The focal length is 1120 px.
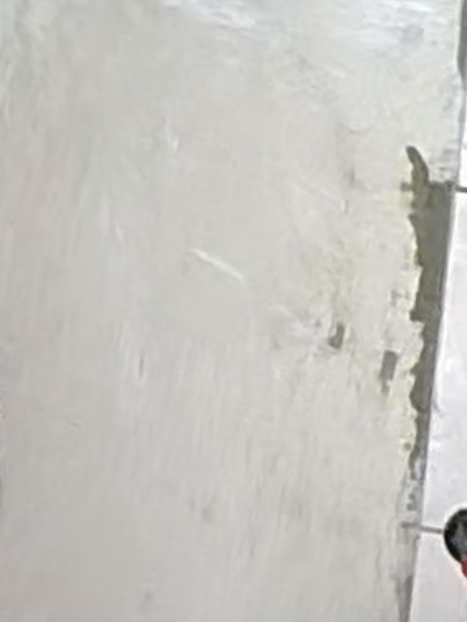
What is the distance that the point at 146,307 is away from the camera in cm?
47.7

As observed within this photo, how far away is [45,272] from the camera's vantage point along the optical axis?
47.8 cm

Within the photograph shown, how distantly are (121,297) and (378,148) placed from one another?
0.422ft

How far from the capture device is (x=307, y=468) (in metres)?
0.496

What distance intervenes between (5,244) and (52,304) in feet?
0.104

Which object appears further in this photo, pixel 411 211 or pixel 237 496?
pixel 237 496

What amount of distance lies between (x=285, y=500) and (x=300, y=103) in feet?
0.609

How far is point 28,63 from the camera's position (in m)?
0.440

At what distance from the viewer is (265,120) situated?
42.5 cm

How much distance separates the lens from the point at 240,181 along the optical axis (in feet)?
1.445

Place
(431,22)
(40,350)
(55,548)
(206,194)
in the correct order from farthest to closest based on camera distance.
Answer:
(55,548)
(40,350)
(206,194)
(431,22)

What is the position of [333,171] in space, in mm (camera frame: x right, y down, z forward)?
(38, -52, 428)

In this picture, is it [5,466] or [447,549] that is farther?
[5,466]

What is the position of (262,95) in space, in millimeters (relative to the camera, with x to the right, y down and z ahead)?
(11, -80, 420)

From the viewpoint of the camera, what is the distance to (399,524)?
49.6 cm

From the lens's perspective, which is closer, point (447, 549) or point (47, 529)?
point (447, 549)

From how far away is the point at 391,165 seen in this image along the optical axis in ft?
1.376

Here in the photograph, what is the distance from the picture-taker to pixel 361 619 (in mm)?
529

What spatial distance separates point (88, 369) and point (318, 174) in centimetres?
14.1

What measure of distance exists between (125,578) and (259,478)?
0.096 meters

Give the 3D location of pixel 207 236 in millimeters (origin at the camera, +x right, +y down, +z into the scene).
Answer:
(-10, -30, 456)

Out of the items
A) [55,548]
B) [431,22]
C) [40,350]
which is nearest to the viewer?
[431,22]

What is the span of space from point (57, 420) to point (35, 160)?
12.3cm
